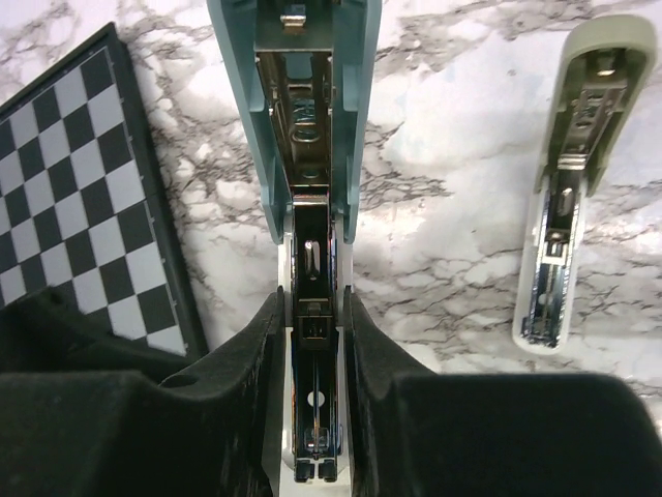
Input: What's the z-distance of the dark metal magazine @ [313, 342] from the camera? (Unit: centimetres)
Output: 13.7 cm
Input: Estimate how far from the lens the stapler @ [310, 124] is. (Unit: centimetres)
Output: 10.8 cm
Input: depth check: the spot at [46, 231] vs the spot at [30, 378], which is farther
Output: the spot at [46, 231]
Input: Depth of the spot at [443, 293] from the viewer? (Unit: centimetres)
Output: 26.6 cm
Input: Need depth of the spot at [304, 38] from the camera. (Unit: centimetres)
Output: 8.9 cm
Input: Estimate the camera's range to the spot at [505, 320]. (Unit: centimetres)
Output: 25.2 cm
